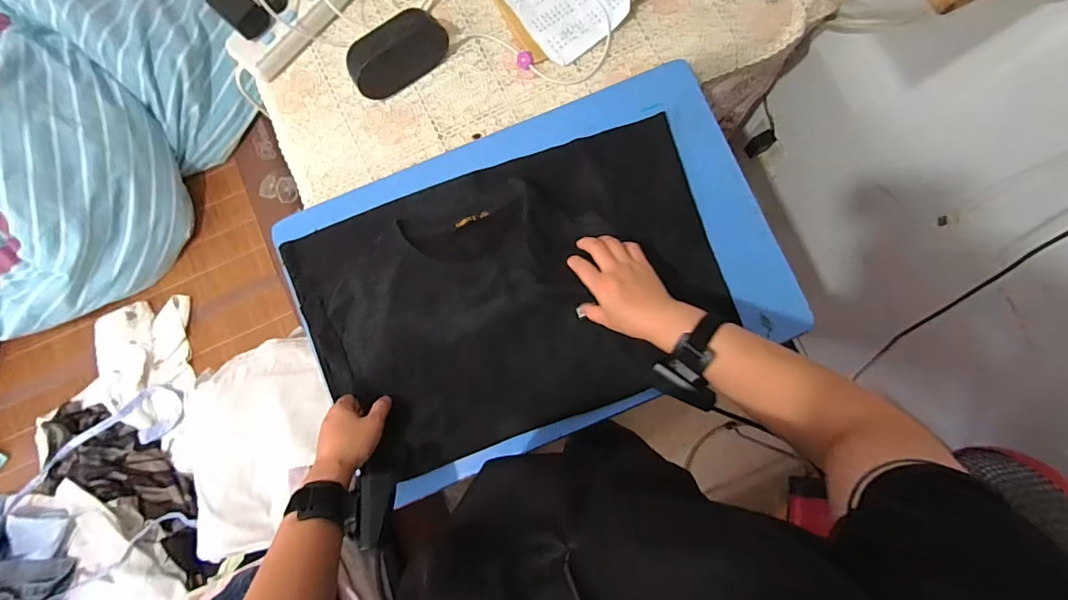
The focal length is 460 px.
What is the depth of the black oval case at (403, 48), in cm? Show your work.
Edge pixels: (352, 81), (441, 24)
Physical span ≈ 14.0 cm
Span in the image = √((441 - 352)² + (81 - 24)²) = 106 px
Depth = focal length × physical span / span in the image = 460 × 14.0 / 106 = 60.8 cm
